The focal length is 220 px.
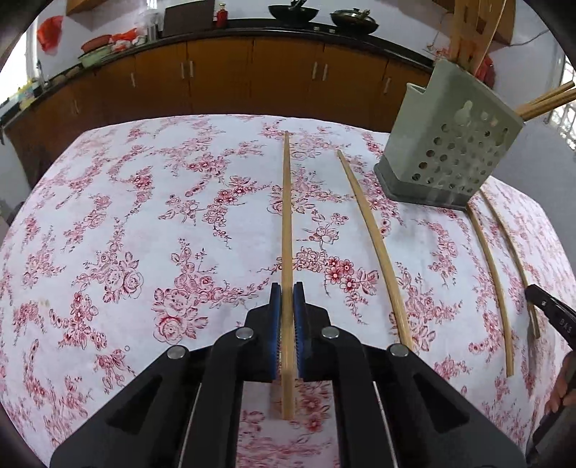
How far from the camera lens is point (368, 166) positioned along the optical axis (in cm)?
22.5

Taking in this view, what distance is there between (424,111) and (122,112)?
1.71 meters

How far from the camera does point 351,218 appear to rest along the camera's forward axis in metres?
0.17

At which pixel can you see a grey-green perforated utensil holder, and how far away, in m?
[450, 144], 0.141 m

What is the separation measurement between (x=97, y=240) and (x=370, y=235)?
22.1 cm

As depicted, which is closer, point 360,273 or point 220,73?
point 360,273

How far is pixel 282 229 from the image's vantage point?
0.516 feet

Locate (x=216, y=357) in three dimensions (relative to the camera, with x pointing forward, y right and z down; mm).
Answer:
(63, -23, 41)

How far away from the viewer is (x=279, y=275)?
13.6cm

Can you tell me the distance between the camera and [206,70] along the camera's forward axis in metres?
0.93

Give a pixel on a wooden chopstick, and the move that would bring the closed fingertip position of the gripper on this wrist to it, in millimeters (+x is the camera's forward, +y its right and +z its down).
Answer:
[286,216], offset (34, 0, -48)

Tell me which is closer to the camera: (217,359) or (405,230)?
(217,359)

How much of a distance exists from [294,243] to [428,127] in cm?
13.8

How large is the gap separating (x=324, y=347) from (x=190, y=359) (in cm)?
4.9

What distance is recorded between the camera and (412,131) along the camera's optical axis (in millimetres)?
150

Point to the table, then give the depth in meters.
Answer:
(108, 216), 0.146 meters

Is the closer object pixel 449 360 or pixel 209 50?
pixel 449 360

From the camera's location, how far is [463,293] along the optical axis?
0.451 ft

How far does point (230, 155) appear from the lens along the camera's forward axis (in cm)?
20.4

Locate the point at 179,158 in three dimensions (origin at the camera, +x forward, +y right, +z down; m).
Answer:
(0.197, -0.109, -0.077)
